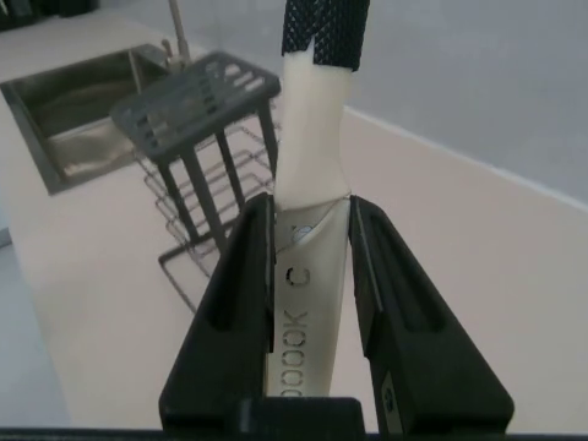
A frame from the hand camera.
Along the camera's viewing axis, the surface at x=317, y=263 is 11.2 cm out.
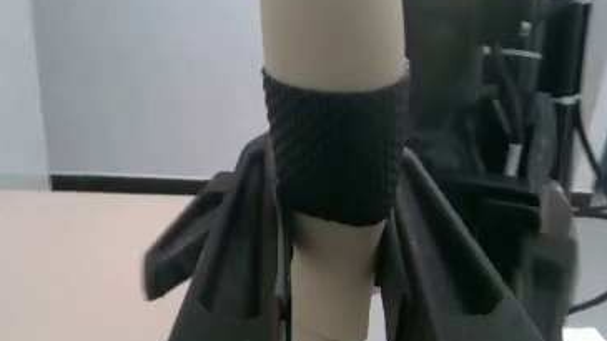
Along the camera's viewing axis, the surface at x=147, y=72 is 189.9 cm out.
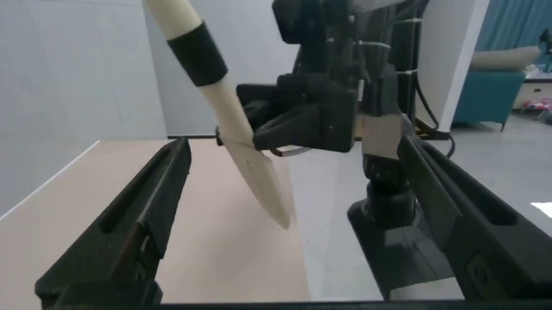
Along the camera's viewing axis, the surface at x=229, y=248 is 46.5 cm out.
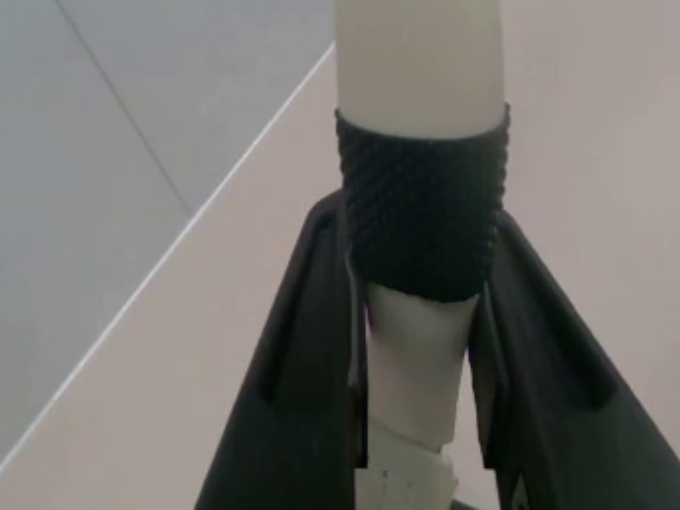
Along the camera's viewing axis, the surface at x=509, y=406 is 7.6 cm out.
